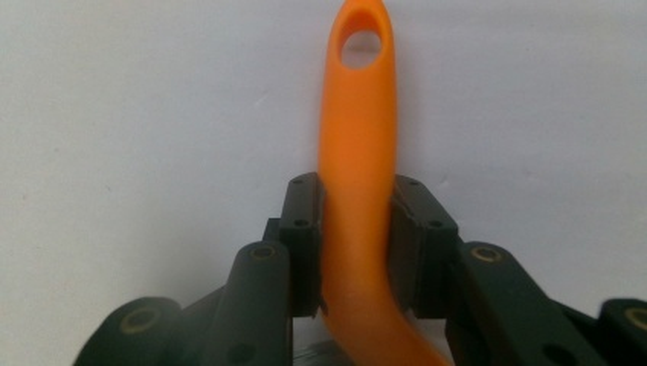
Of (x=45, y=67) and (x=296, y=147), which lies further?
(x=45, y=67)

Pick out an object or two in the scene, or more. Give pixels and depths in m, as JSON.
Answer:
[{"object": "handle", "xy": [356, 138], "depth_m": 0.083}]

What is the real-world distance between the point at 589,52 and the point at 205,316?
14.8cm

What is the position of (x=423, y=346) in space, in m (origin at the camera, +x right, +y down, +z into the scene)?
(0.023, 0.038, 0.075)

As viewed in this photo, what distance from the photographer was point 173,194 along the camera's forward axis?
0.118 meters

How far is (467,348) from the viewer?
0.064m

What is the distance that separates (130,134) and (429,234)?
4.64 inches

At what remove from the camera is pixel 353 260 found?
0.260 ft

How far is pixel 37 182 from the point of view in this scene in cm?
12.6

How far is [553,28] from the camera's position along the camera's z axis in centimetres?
12.2

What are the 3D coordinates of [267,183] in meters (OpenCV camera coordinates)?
(-0.019, 0.001, 0.116)

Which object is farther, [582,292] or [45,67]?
[45,67]

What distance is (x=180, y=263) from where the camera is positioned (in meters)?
0.110

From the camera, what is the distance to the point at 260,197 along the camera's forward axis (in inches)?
4.51

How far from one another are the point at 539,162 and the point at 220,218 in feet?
0.354

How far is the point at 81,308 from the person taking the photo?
4.30 inches

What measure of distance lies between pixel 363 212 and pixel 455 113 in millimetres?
60

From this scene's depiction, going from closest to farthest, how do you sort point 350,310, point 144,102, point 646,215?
1. point 350,310
2. point 646,215
3. point 144,102
